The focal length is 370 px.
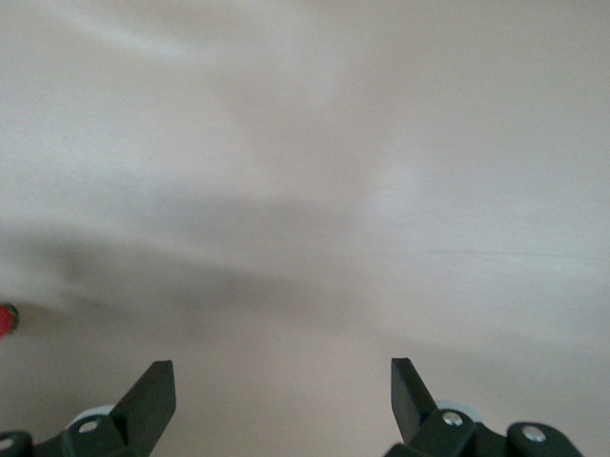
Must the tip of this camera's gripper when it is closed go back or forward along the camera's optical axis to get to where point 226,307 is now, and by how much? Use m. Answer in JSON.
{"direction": "forward", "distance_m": 0.154}

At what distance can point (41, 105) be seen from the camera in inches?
12.37

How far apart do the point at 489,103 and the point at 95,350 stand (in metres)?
0.393

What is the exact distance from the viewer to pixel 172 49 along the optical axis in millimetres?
304

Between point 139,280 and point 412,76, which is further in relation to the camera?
point 139,280

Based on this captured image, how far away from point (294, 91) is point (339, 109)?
0.040 metres

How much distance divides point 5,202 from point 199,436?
0.269 m

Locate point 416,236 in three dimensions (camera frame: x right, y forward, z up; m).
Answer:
(0.090, 0.305, -0.005)

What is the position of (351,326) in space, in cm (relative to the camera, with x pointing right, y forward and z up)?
(3.7, 31.1, -8.1)

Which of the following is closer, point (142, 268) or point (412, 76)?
point (412, 76)

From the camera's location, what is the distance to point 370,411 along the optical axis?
1.018ft

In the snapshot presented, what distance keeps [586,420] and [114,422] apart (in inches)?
13.74

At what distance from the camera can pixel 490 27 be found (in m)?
0.287

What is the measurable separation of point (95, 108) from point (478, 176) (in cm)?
32.6

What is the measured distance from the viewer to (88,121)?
312mm

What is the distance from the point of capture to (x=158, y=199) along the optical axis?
0.315 meters

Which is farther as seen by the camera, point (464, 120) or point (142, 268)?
point (142, 268)

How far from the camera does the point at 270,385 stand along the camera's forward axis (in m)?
0.317

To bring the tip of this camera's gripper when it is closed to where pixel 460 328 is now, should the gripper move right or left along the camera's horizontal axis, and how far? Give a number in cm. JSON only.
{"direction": "right", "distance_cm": 13.7}

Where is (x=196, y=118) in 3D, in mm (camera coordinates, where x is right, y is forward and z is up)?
(-93, 308, 93)

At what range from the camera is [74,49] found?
0.310m

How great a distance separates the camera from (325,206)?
310 millimetres

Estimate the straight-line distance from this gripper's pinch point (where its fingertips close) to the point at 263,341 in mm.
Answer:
160

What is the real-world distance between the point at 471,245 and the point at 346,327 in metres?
0.124

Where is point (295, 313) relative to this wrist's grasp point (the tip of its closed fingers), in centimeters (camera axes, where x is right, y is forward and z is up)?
(0.1, 15.1, -1.2)
